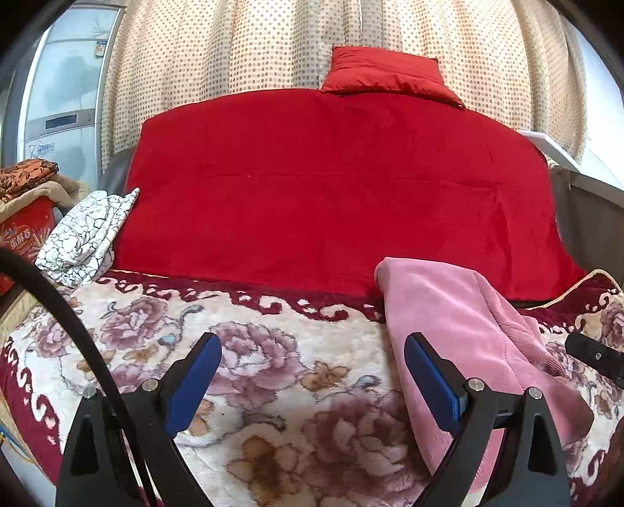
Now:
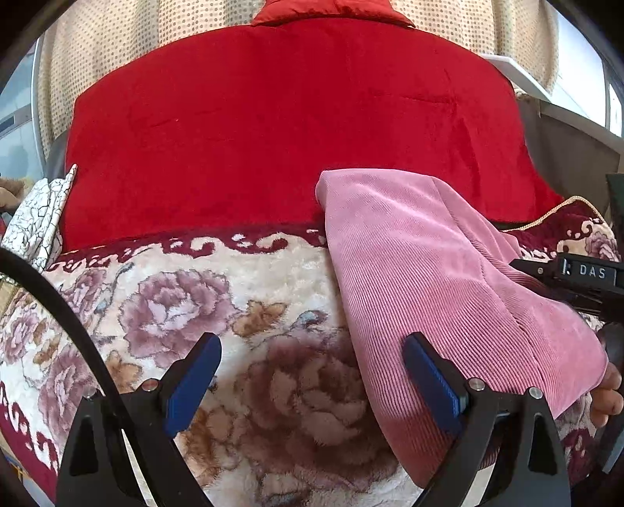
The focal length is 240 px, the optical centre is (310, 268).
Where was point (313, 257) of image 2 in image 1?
[370, 330]
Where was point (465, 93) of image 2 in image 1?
[505, 176]
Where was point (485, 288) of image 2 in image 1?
[505, 366]
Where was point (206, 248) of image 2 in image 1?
[274, 308]
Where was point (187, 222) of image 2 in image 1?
[250, 275]
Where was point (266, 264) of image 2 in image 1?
[330, 331]
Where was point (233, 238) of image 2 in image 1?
[298, 302]
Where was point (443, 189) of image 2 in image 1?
[481, 282]
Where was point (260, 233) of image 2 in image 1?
[322, 302]
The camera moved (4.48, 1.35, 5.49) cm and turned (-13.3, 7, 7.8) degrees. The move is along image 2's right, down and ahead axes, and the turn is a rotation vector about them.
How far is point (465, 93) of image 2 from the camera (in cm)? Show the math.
Match in image 1: (505, 176)
Lens distortion: too large to triangulate
Depth ≈ 36.1 cm
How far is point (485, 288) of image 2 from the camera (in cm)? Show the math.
Match in image 1: (505, 366)
Lens distortion: too large to triangulate
Depth ≈ 12.5 cm
